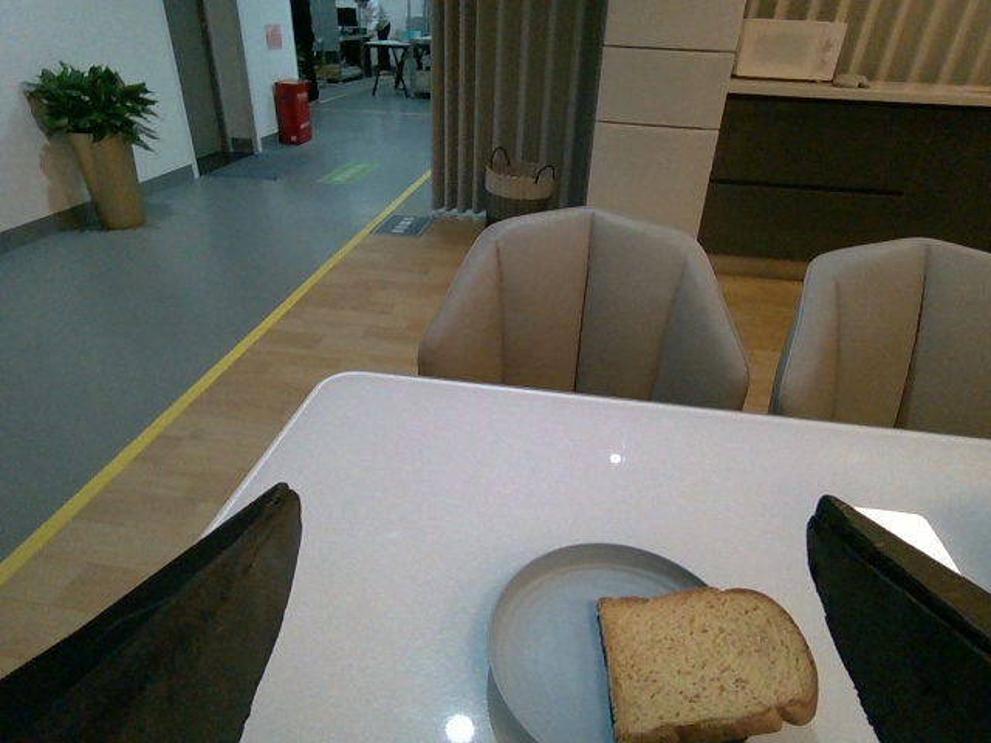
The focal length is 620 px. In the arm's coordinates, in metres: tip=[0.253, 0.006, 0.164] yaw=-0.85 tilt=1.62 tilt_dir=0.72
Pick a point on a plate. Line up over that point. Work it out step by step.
Plate: pixel (542, 626)
Spot straight below the gripper: below the image
Gap right in the image: about 0.040 m
Gap up in the image: about 0.268 m
Image right, in the arm's axes = (cos(yaw), sin(yaw)) = (cos(-0.85), sin(-0.85)) = (0.660, -0.751)
Image up, in the arm's axes = (-sin(yaw), cos(yaw)) = (0.751, 0.660)
Move = gap right * image right + gap up * image up = 0.040 * (0.660, -0.751) + 0.268 * (0.751, 0.660) = (0.228, 0.147) m
Goal = tip + move = (0.253, 0.006) + (0.228, 0.147) = (0.481, 0.153) m
Length of the move = sqrt(0.228^2 + 0.147^2) = 0.271 m
Lined up before the move (within 0.02 m)? 0.271 >= 0.02, so no
